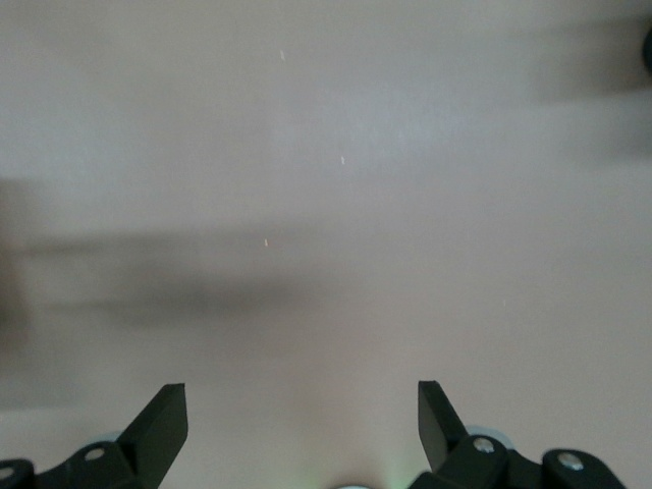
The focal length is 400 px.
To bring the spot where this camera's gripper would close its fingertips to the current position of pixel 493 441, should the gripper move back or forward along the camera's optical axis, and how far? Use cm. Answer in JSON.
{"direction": "back", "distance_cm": 5.6}

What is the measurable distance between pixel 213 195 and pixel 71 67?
0.272 m

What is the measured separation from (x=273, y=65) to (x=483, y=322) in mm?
509

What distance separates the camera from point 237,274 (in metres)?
0.626

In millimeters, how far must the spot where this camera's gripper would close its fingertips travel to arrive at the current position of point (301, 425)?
570

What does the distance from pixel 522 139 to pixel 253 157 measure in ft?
1.311

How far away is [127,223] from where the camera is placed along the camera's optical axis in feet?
2.009

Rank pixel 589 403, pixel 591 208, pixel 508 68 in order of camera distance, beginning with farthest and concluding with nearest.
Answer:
pixel 589 403
pixel 591 208
pixel 508 68

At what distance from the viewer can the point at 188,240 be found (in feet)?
2.022

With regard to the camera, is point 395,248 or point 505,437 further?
point 505,437

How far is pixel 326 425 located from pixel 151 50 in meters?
0.651

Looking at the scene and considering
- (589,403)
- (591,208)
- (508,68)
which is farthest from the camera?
(589,403)

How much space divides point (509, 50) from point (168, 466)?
0.632 meters

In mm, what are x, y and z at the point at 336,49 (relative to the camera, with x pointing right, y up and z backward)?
(12, 280, -559)

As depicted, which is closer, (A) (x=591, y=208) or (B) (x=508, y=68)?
(B) (x=508, y=68)

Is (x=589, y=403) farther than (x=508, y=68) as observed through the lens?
Yes

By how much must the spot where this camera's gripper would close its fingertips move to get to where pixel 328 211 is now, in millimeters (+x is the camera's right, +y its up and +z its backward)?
(11, 113, -440)

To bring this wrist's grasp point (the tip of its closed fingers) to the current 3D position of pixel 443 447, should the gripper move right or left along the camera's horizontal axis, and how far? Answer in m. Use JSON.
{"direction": "right", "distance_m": 0.046}

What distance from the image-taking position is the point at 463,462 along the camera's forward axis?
101 mm

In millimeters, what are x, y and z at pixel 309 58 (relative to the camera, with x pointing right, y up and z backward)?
(-28, 269, -562)

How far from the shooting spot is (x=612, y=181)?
58.7 centimetres

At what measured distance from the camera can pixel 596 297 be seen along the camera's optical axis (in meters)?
0.623

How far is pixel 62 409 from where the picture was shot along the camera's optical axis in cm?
67.6

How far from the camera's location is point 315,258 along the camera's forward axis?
2.029 ft

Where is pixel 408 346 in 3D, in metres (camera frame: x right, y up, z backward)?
(0.130, -0.165, -0.644)

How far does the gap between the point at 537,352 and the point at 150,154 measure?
0.690 meters

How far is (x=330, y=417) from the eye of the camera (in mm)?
671
